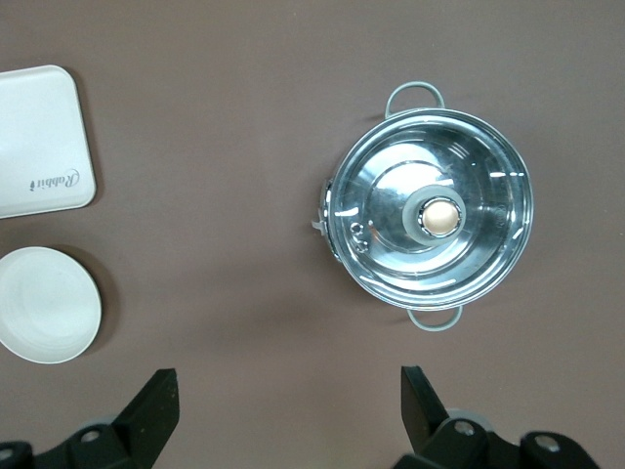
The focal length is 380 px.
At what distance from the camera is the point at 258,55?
0.57 metres

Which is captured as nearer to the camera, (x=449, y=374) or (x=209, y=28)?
(x=209, y=28)

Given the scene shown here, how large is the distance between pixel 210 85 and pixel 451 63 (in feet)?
1.19

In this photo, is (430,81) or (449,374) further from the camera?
(449,374)

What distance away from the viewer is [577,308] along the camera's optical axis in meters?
0.59

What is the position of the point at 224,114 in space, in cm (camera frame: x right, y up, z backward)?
(-14.0, 18.7, -58.1)

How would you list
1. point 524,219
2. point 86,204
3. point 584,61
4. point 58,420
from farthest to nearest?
point 58,420 → point 86,204 → point 584,61 → point 524,219

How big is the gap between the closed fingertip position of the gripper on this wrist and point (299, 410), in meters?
0.53

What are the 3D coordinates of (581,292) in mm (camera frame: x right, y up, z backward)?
(415, -88, -582)

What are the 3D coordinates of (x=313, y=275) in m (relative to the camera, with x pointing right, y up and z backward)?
(-0.002, -0.062, -0.605)

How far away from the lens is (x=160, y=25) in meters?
0.57

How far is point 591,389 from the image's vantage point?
601mm

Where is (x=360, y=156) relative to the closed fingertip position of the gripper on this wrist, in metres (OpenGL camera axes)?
(0.068, 0.158, -0.305)

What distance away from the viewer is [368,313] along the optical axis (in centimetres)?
60.8

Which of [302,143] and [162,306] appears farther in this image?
[162,306]

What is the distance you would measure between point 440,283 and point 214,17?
0.51m

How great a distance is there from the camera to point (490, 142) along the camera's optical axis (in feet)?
1.47

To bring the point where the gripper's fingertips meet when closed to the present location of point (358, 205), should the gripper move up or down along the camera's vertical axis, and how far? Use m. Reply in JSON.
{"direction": "up", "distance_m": 0.103}

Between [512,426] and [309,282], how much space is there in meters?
0.41

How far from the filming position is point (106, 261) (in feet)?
2.05

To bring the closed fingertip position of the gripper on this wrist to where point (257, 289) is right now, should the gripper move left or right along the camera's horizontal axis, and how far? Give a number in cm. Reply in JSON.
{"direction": "left", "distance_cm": 8.3}

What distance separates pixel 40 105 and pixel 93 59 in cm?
11.2

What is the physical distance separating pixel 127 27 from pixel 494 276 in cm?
63.7

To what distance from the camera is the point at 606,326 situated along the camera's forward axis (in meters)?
0.59

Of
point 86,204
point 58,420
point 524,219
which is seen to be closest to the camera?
point 524,219

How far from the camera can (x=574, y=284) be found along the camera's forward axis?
1.907 feet

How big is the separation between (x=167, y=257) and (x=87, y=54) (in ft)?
1.11
